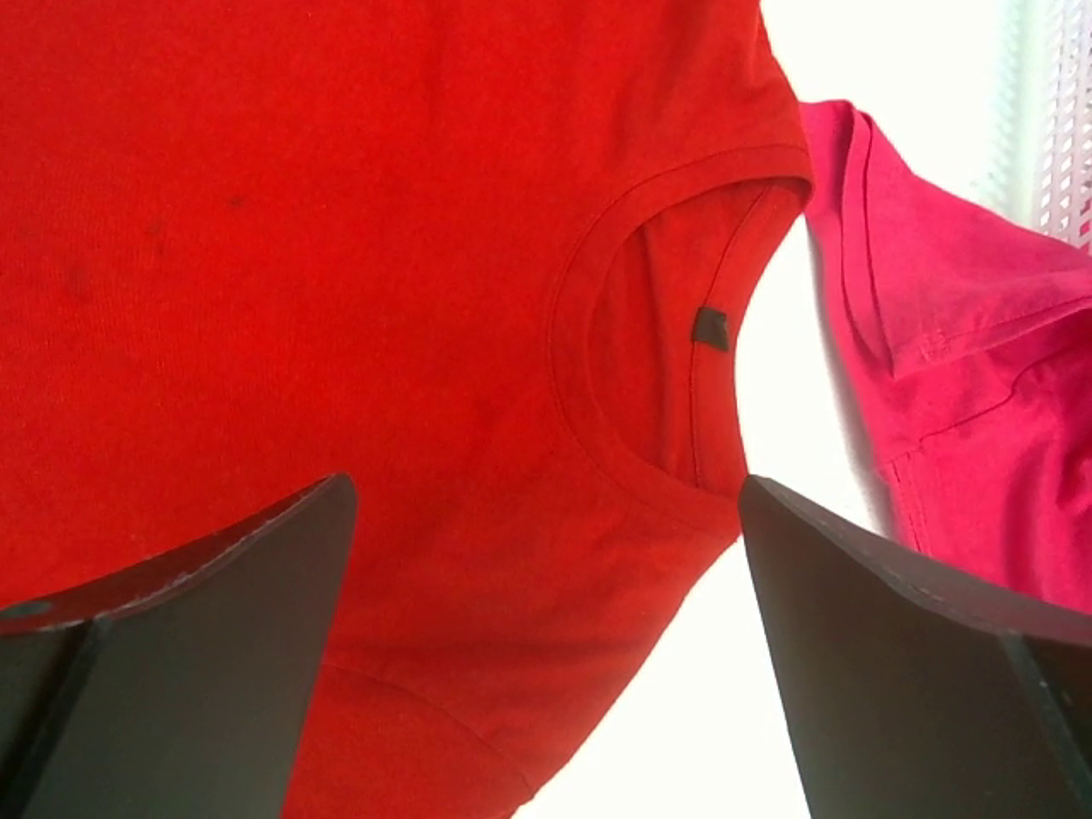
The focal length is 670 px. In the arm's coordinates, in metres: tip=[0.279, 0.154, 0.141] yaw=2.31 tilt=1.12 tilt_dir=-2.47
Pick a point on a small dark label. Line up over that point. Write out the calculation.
Small dark label: pixel (710, 328)
Where the gripper would land: (500, 530)
Gap right in the image ≈ 0.091 m
Gap up in the image ≈ 0.090 m
Image right, in the arm's axes = (cos(yaw), sin(yaw)) = (cos(2.31), sin(2.31)) = (-0.674, 0.739)
Image up, in the arm's axes = (-sin(yaw), cos(yaw)) = (-0.739, -0.674)
Move = gap right × image right + gap up × image up = 0.091 × (-0.674, 0.739) + 0.090 × (-0.739, -0.674) = (-0.128, 0.007) m
New position = tip + move = (0.279, 0.154) + (-0.128, 0.007) = (0.151, 0.161) m
Length of the move = √((-0.128)² + 0.007²) = 0.128 m
Lined up already (within 0.02 m)? 0.128 ≥ 0.02, so no
